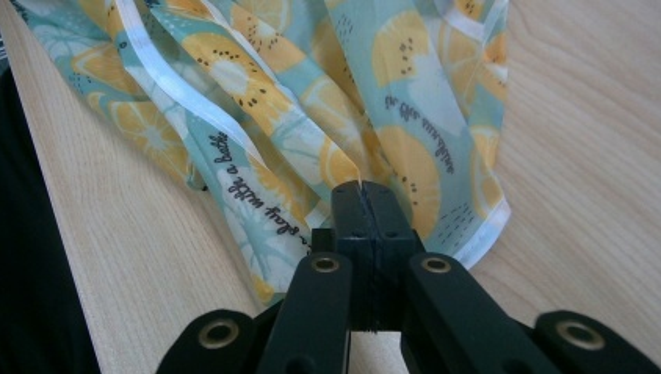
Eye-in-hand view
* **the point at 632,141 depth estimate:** 15.7 centimeters
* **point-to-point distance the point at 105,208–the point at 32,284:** 4.1 centimeters
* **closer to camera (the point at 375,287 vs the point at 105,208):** The point at 375,287
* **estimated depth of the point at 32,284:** 13.8 centimeters
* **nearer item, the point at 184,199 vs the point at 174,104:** The point at 174,104
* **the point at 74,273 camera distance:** 13.2 centimeters
